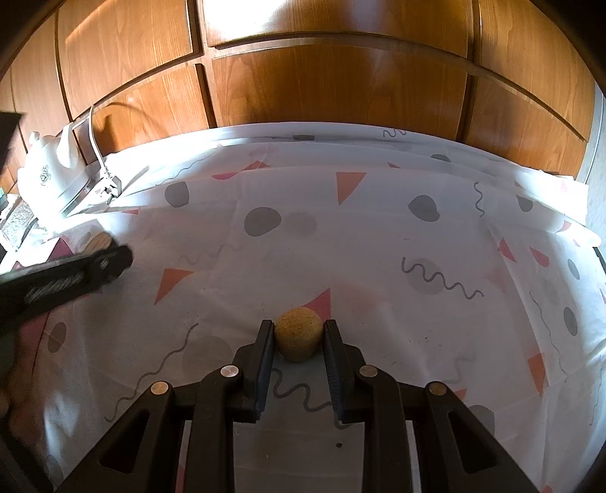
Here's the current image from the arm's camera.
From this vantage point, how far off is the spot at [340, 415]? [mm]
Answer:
63 millimetres
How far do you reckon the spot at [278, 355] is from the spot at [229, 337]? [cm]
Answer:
3.0 centimetres
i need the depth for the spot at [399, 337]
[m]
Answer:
0.116 metres
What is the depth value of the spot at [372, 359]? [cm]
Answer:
11.0 centimetres
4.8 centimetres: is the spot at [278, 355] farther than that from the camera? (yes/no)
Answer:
Yes
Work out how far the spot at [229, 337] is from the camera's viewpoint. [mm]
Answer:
123 millimetres
